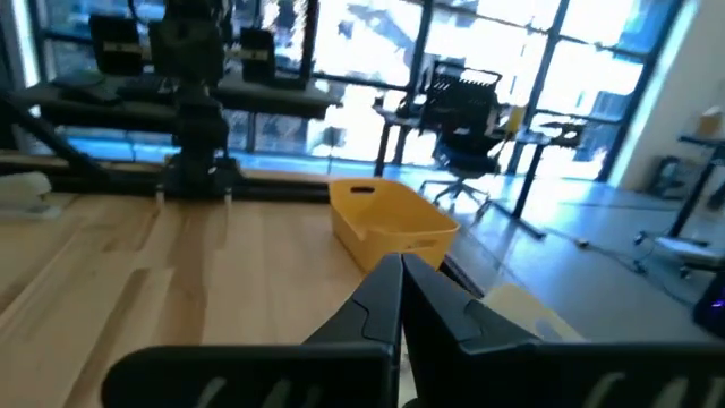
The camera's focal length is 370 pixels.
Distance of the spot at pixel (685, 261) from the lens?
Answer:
About 2824 millimeters.
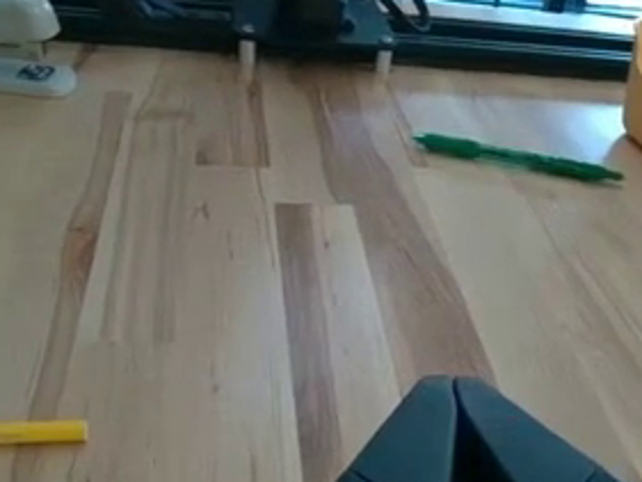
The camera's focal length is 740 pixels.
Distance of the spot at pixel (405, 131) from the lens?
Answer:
About 507 millimeters.
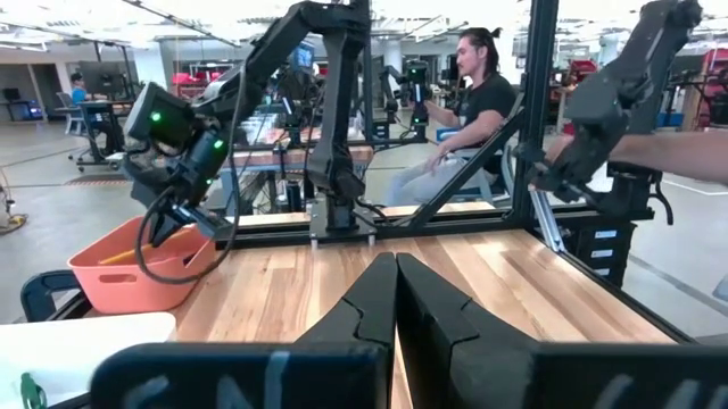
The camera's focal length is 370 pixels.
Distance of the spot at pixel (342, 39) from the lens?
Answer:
About 573 millimeters.
